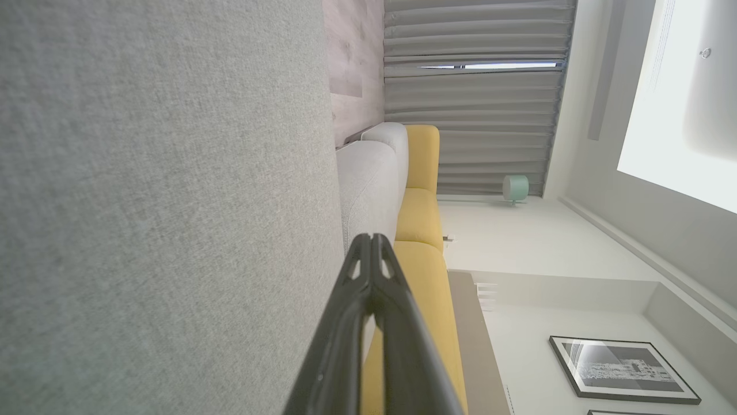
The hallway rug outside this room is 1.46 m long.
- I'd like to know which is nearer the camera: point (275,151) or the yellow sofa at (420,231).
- point (275,151)
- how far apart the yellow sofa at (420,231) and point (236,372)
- 1754 mm
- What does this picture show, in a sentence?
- It shows a room turned on its side, with yellow and grey upholstered seating, grey curtains and framed pictures on a white wall.
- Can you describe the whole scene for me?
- This is a sideways view of a room, with a large light grey fabric surface filling one side and the dark gripper fingers reaching into the view. Beyond it are yellow and pale grey cushioned seating, a strip of pale wood floor and grey curtains. There are also framed pictures on a white wall, a small pale green round object and a bright light panel on the ceiling.
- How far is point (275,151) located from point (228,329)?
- 121 mm
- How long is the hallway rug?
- The hallway rug is 1.46 m long.
